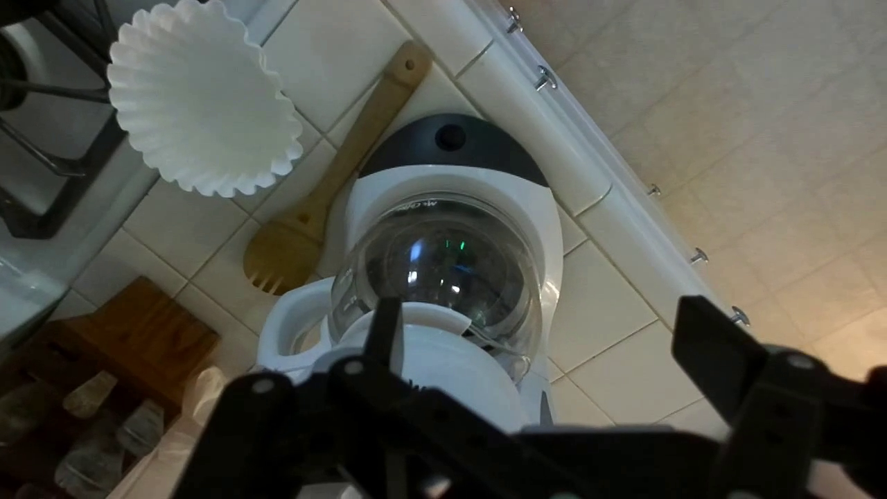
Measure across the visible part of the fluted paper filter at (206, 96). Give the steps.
Actual size ~ 11.1 cm
Edge pixels: (130, 141), (265, 62)
Size in the image = sqrt((265 - 130)**2 + (141 - 62)**2) = 156 px
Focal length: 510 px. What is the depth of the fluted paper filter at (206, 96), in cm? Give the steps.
Distance = focal length * actual size / size in the image = 510 * 11.1 / 156 = 36.3 cm
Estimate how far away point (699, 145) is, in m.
1.356
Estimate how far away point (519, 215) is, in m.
0.392
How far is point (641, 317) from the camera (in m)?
0.489
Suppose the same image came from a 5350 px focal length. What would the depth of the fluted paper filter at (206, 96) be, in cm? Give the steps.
Distance = focal length * actual size / size in the image = 5350 * 11.1 / 156 = 380.7 cm
